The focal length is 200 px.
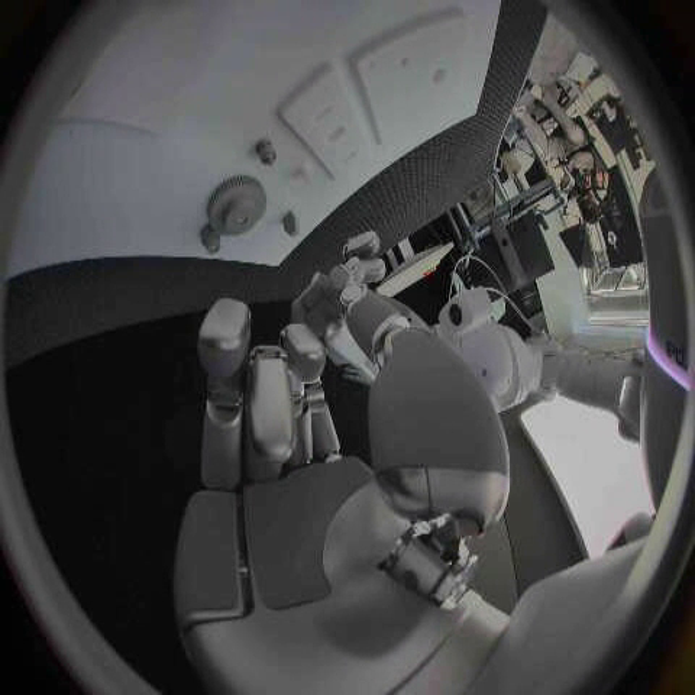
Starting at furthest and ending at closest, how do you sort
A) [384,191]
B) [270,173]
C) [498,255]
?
[498,255] > [384,191] > [270,173]

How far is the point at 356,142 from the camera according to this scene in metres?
0.164

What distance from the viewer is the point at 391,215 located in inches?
15.48

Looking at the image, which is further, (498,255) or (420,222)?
(498,255)

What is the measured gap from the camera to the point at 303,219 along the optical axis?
257 millimetres

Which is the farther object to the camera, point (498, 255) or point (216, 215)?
point (498, 255)

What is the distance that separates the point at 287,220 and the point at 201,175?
12.3cm

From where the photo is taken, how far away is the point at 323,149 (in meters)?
0.154

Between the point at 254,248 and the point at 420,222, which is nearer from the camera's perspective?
the point at 254,248

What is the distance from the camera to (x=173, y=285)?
196 millimetres

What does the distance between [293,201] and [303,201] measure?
16 mm

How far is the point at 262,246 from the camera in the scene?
0.259m

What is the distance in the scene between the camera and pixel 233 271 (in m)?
0.271

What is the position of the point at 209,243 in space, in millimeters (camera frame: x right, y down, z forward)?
(-136, -84, 162)

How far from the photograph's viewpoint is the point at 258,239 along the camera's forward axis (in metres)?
0.238

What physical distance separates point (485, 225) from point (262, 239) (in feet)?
4.100

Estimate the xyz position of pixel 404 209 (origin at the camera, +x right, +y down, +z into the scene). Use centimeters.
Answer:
(14.5, -25.4, 39.5)

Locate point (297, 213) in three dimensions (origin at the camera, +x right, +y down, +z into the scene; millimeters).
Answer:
(-60, -144, 238)

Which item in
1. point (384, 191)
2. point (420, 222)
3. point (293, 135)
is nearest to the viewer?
point (293, 135)

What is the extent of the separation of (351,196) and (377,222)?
15.2 centimetres

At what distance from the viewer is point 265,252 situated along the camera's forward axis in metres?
0.277

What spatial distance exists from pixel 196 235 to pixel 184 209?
37 mm

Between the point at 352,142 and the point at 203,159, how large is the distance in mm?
144
